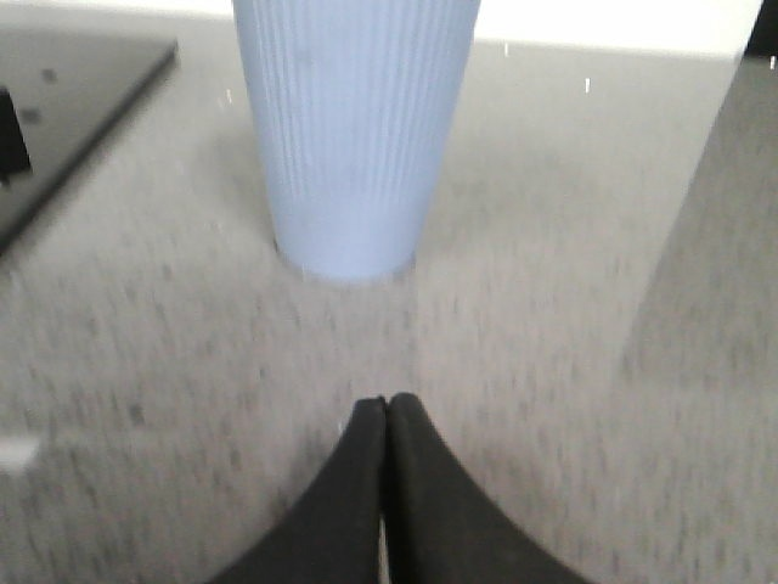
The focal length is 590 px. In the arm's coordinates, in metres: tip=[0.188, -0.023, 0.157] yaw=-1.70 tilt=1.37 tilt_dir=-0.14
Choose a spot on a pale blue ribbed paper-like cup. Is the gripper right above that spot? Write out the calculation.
Pale blue ribbed paper-like cup: at (354, 128)
Going straight down, the gripper lands at: (390, 557)
Error right in the image: about -0.011 m
Error up in the image: about 0.093 m
Image right, in the arm's axes = (cos(yaw), sin(yaw)) = (cos(-1.70), sin(-1.70)) = (-0.129, -0.992)
Image up, in the arm's axes = (-sin(yaw), cos(yaw)) = (0.992, -0.129)
Move = error right * image right + error up * image up = -0.011 * (-0.129, -0.992) + 0.093 * (0.992, -0.129) = (0.094, -0.001) m
Target = tip + move = (0.188, -0.023) + (0.094, -0.001) = (0.282, -0.024) m
Length of the move = sqrt(0.094^2 + (-0.001)^2) = 0.094 m
Lined up (within 0.02 m)? 0.094 >= 0.02, so no
